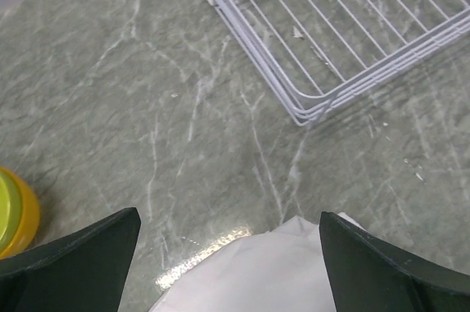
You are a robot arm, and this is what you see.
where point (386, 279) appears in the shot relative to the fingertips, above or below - Below.
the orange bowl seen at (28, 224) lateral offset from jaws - 215 millimetres to the left.
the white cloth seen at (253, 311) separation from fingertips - 171 millimetres.
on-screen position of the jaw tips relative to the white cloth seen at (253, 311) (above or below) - Above.
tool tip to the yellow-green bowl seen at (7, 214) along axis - 80 millimetres.
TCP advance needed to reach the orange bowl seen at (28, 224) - 88 millimetres.
